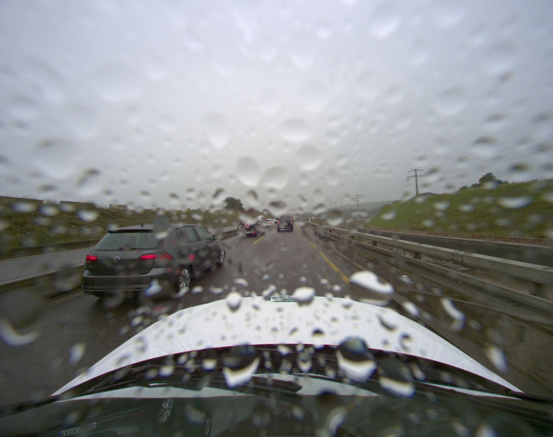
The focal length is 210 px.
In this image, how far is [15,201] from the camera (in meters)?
18.1

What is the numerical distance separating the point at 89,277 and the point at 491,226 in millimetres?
5013

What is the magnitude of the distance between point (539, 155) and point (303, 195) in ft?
60.2

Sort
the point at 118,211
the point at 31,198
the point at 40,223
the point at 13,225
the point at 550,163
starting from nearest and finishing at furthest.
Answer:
the point at 550,163
the point at 13,225
the point at 40,223
the point at 31,198
the point at 118,211

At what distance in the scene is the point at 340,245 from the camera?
33.4 ft

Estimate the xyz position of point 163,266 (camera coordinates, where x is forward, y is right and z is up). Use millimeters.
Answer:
(3491, -1862, -780)

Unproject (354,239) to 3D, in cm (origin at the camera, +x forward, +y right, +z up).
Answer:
(794, 295, -80)

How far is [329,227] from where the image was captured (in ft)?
40.3

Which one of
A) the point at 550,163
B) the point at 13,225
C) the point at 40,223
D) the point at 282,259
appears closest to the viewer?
the point at 550,163

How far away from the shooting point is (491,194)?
1933 mm

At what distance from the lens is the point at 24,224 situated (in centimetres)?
1587

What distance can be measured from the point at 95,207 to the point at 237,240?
18163mm

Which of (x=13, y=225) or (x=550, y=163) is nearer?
(x=550, y=163)

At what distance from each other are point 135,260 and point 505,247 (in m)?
4.54

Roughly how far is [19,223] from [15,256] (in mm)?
9106

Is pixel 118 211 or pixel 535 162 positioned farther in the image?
pixel 118 211

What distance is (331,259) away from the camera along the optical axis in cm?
750

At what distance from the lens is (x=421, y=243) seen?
4091mm

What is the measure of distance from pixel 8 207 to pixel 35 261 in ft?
42.9

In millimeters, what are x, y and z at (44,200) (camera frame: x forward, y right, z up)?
(19771, -21582, 1666)

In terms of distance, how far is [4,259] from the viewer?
9.24m

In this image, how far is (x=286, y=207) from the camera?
2245cm

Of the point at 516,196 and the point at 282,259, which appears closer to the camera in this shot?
the point at 516,196
